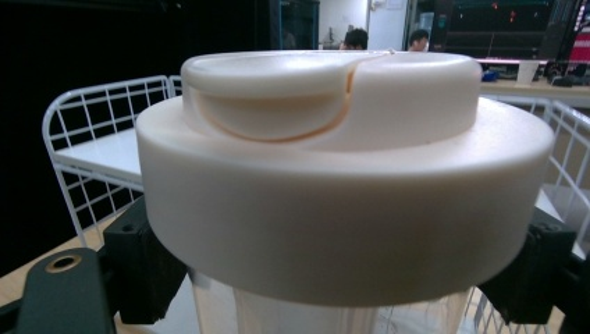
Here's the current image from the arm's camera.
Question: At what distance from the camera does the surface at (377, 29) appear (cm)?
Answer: Roughly 360.7 centimeters from the viewpoint.

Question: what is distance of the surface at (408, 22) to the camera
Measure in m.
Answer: Around 3.444 meters.

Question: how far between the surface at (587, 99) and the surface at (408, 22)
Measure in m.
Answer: Looks like 2.658 meters.

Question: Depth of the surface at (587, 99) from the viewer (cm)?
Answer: Roughly 117.9 centimeters from the viewpoint.

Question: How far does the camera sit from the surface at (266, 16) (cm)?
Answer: That's 156.1 centimeters.

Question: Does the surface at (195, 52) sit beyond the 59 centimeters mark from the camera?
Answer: Yes.

